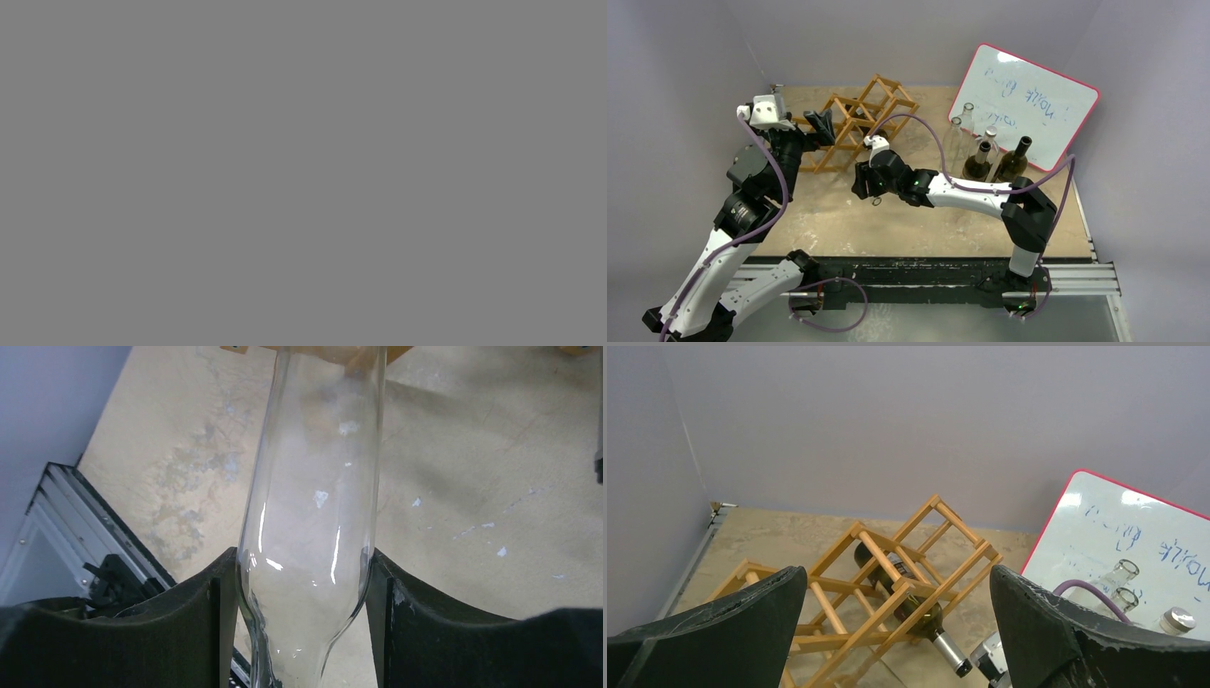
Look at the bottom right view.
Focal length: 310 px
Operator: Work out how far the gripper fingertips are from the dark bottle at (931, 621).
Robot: approx 38.8 centimeters
